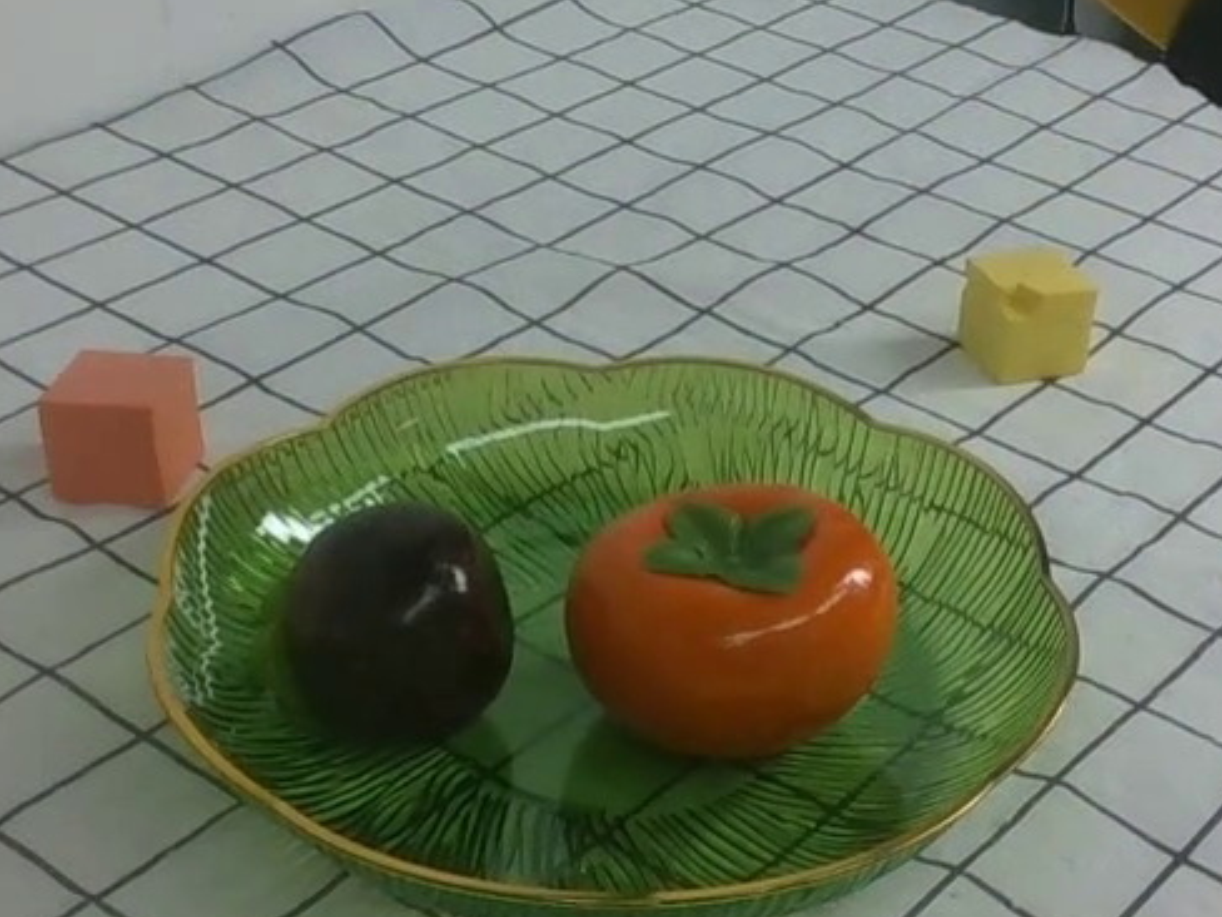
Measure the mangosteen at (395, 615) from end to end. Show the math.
Real span ≈ 6.4 cm
Endpoints: (395, 502), (395, 742)
Span in the image = 742 − 502 = 240 px
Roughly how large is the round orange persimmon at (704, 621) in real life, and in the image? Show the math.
Real span ≈ 8.7 cm
Endpoints: (567, 621), (897, 621)
Span in the image = 897 − 567 = 330 px
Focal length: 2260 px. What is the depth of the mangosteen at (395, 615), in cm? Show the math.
Depth = focal length × real span / span in the image = 2260 × 6.4 / 240 = 60.3 cm
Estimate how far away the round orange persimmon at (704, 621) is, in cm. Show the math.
Depth = focal length × real span / span in the image = 2260 × 8.7 / 330 = 59.6 cm
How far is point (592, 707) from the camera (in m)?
0.624
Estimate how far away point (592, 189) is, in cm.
96.5
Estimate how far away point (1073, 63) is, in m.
1.133
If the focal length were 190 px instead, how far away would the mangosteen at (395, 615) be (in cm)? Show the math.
Depth = focal length × real span / span in the image = 190 × 6.4 / 240 = 5.1 cm
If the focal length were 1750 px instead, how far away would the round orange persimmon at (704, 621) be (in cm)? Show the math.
Depth = focal length × real span / span in the image = 1750 × 8.7 / 330 = 46.1 cm
